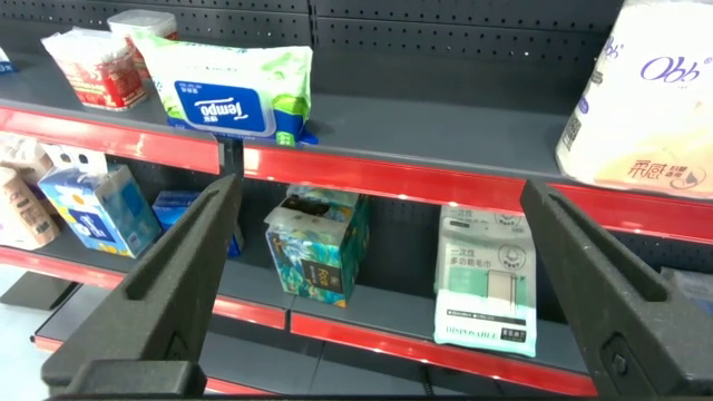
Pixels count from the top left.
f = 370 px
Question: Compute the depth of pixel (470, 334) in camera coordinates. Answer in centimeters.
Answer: 61.1 centimeters

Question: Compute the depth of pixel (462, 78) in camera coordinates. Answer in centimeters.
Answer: 52.5 centimeters

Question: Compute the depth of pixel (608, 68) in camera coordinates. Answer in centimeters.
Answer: 30.2 centimeters

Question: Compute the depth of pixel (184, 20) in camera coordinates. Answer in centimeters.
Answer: 61.9 centimeters

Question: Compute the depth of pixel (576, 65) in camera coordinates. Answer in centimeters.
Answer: 52.6 centimeters

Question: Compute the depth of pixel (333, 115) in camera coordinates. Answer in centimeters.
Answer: 45.5 centimeters

